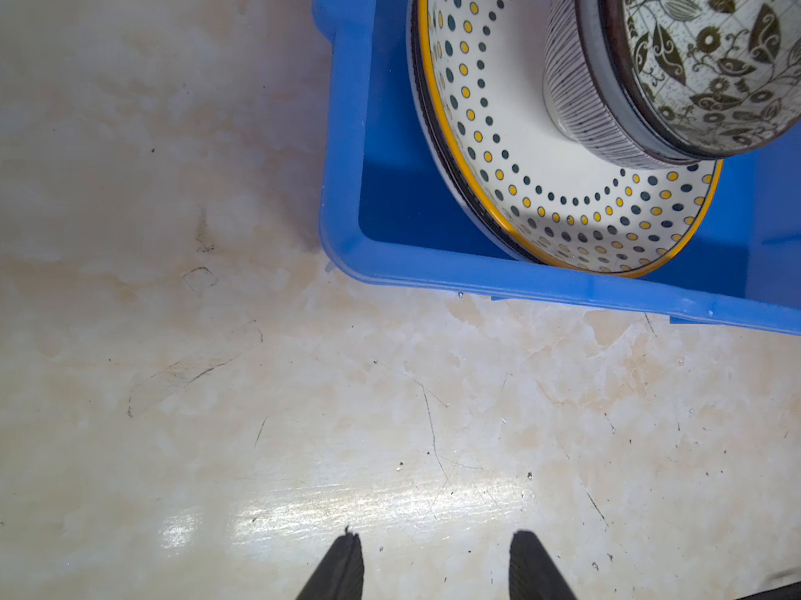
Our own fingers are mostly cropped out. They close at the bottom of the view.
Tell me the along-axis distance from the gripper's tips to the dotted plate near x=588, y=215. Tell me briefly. Estimated 18.1 cm.
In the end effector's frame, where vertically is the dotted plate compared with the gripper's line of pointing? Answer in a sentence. Jog 3.8 cm up.
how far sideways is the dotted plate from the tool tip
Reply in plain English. 9.7 cm to the right to line up with the dotted plate.
